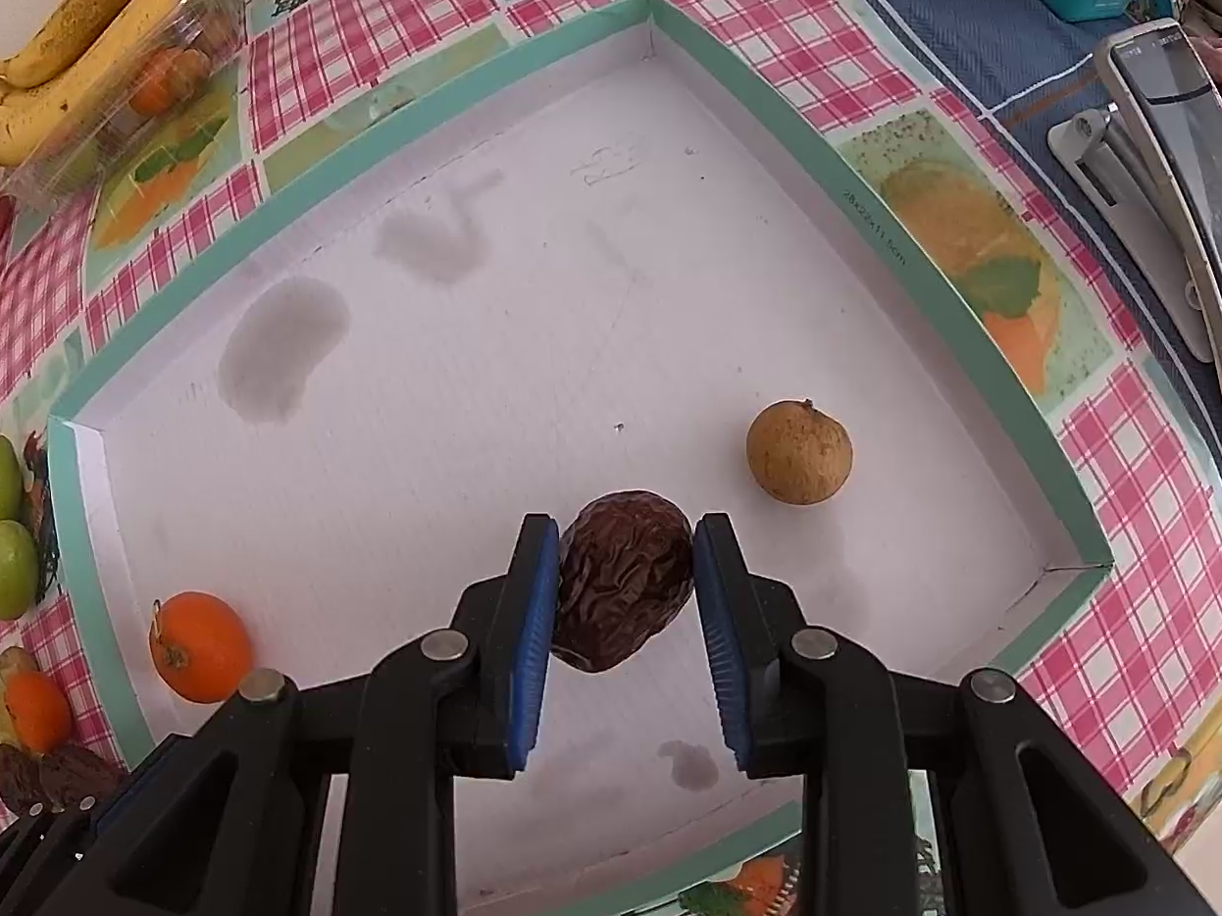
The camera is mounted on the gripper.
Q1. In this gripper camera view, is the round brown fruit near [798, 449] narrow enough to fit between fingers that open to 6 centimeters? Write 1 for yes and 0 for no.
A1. 1

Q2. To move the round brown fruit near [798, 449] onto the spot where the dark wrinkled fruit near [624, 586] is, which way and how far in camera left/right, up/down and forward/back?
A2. 4.1 centimeters to the left; 2.4 centimeters down; 2.3 centimeters back.

